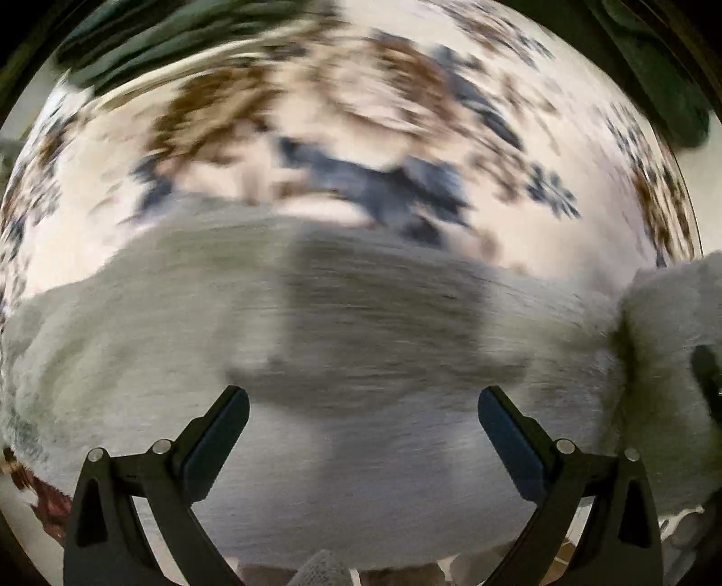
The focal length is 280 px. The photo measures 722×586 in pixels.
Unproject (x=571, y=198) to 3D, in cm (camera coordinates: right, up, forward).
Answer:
(20.0, 10.4, 19.7)

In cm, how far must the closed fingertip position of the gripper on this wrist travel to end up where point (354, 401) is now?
5.3

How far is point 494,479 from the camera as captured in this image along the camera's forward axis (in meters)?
0.18

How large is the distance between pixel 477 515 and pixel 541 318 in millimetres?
186

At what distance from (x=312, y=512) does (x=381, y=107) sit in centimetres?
32.6

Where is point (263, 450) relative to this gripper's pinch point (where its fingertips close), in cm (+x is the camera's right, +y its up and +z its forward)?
(-7.2, -6.9, 3.5)

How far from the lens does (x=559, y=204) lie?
0.20 metres

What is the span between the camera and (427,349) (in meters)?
0.18

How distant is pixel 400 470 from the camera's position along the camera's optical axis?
17.6cm

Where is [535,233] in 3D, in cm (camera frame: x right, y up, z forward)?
(14.5, 6.0, 19.6)

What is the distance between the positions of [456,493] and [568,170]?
0.32 metres

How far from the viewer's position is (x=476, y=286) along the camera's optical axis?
0.19 metres

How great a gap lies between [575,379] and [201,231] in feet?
1.07

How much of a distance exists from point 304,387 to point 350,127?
18.8 centimetres

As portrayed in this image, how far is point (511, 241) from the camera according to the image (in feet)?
0.63

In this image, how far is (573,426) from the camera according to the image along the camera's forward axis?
0.616 ft

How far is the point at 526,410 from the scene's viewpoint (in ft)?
0.61

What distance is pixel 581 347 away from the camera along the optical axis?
0.633ft

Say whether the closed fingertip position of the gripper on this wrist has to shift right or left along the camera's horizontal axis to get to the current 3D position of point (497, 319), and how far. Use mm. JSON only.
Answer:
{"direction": "right", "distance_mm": 99}

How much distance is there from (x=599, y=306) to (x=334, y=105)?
0.993 feet

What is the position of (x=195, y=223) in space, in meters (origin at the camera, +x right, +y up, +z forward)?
(-0.117, 0.056, 0.158)

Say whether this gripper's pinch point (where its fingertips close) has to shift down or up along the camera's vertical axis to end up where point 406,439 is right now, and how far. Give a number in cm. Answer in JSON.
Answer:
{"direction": "down", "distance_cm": 6.2}
